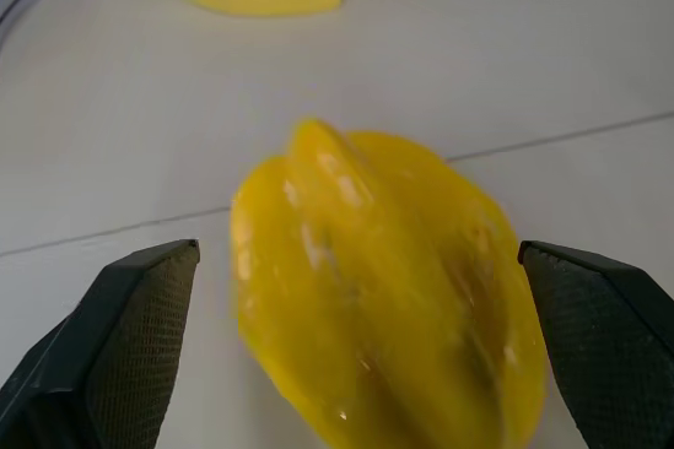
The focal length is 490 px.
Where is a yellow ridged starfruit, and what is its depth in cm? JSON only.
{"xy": [384, 333], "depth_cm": 9.6}
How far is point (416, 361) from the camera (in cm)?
9.3
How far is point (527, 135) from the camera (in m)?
0.19
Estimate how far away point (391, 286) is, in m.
0.10
